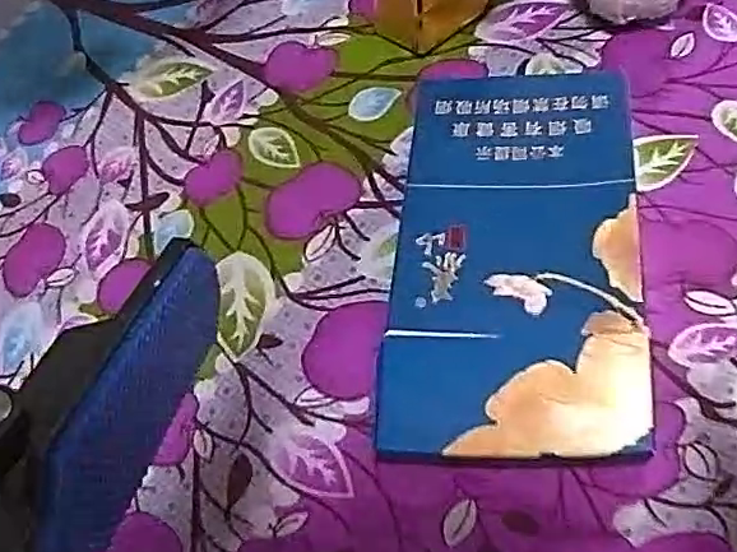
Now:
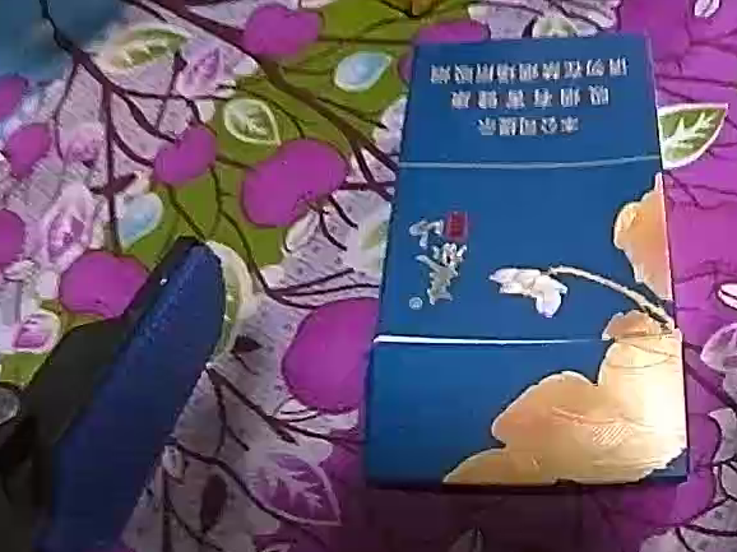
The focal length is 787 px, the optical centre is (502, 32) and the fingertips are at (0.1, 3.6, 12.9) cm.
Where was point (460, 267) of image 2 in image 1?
[459, 272]
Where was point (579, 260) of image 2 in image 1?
[562, 268]
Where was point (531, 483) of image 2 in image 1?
[518, 456]
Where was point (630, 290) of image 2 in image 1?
[606, 293]
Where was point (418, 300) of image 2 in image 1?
[423, 300]
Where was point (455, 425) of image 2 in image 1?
[453, 406]
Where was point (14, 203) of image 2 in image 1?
[54, 218]
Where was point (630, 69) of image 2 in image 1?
[611, 104]
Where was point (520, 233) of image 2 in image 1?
[511, 245]
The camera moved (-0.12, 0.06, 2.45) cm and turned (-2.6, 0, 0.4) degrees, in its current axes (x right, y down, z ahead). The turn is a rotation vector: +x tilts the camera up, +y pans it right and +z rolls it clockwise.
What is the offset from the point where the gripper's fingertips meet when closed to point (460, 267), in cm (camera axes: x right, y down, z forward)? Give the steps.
Same point in image 1: (459, 272)
Lens distortion: small
Corrected for the turn = (459, 272) rotated by (2.6, 0, -0.4) degrees = (461, 234)
Parallax in y = 234 - 267 = -33 px
Pixels from centre = 234 - 32 = 202 px
Depth = (focal length * move down - pixels from centre * move ahead) / parallax = (787 * 0.06 - 202 * 2.45) / (-33) = (47.22 - 494.9) / (-33) = -447.68 / (-33) = 13.6 cm
Right of the camera = (x - centre x) * depth / focal length = (460 - 502) * 13.6 / 787 = -0.7 cm
Down from the camera = (y - centre y) * depth / focal length = (267 - 32) * 13.6 / 787 = 4.1 cm
From the fingertips = (right, down, depth) - fingertips = (-0.7, 4.1, 13.6) - (0.1, 3.6, 12.9) = (-0.8, 0.5, 0.7) cm
Between the fingers? maybe
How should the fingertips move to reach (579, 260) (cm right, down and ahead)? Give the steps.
Same point in image 1: (562, 268)
Lens distortion: small
Corrected for the turn = (562, 268) rotated by (2.6, 0, -0.4) degrees = (563, 229)
Parallax in y = 229 - 260 = -31 px
Pixels from centre = 229 - 32 = 197 px
Depth = (focal length * move down - pixels from centre * move ahead) / parallax = (787 * 0.06 - 197 * 2.45) / (-31) = (47.22 - 482.65) / (-31) = -435.43 / (-31) = 14.0 cm
Right of the camera = (x - centre x) * depth / focal length = (579 - 502) * 14.0 / 787 = 1.4 cm
Down from the camera = (y - centre y) * depth / focal length = (260 - 32) * 14.0 / 787 = 4.1 cm
From the fingertips = (right, down, depth) - fingertips = (1.4, 4.1, 14.0) - (0.1, 3.6, 12.9) = (1.3, 0.5, 1.1) cm
Between the fingers? maybe
